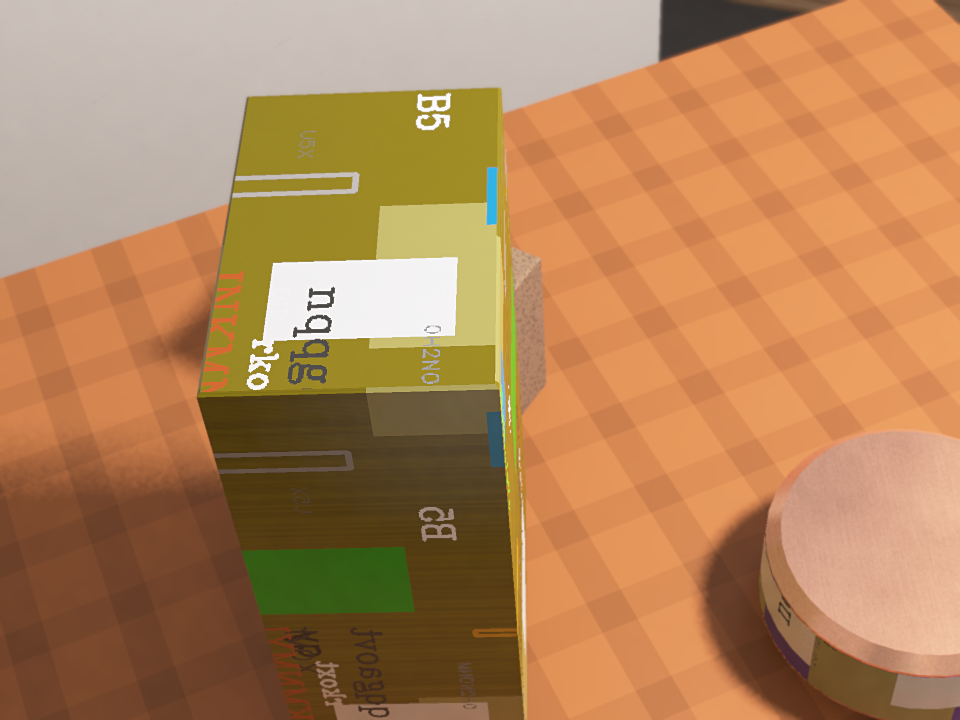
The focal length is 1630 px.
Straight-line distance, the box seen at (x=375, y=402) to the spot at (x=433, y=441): 2 centimeters.
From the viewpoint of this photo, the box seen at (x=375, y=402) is 34 centimeters away.
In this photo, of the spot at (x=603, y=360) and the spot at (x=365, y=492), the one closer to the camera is the spot at (x=365, y=492).
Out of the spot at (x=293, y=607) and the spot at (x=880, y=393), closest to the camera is the spot at (x=293, y=607).
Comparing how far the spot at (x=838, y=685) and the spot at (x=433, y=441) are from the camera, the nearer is the spot at (x=433, y=441).
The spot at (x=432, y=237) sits 37 centimeters from the camera.
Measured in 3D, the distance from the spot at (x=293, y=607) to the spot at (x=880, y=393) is 23 centimeters.
